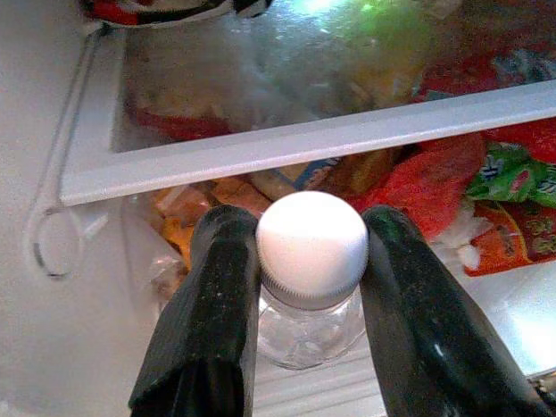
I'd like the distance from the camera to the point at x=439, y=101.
271 mm
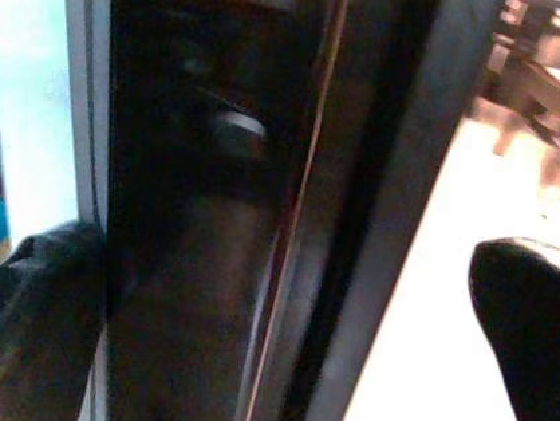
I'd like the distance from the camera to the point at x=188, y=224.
88 mm
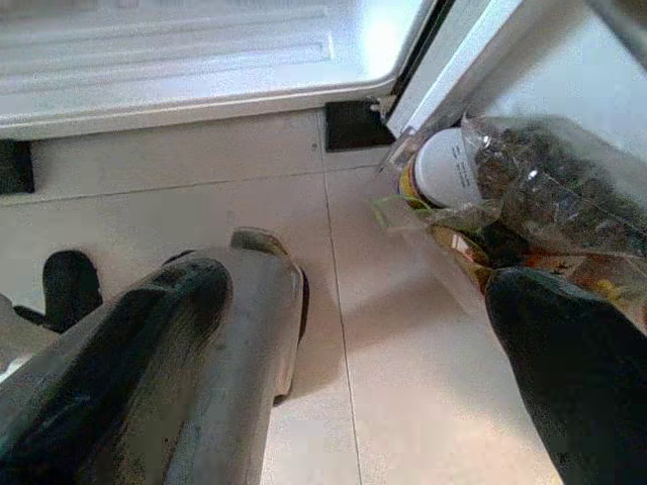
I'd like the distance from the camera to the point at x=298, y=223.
595 mm
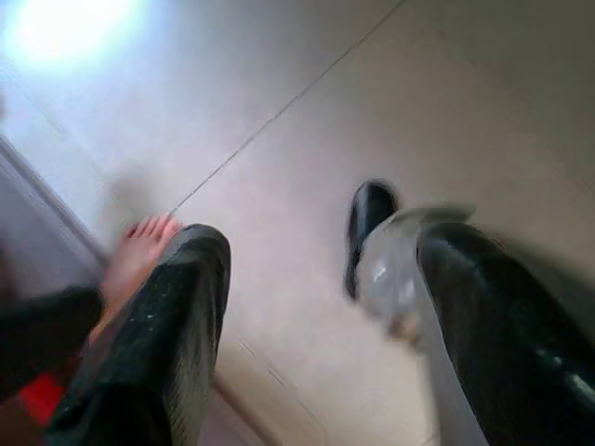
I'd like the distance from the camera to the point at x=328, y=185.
612 mm
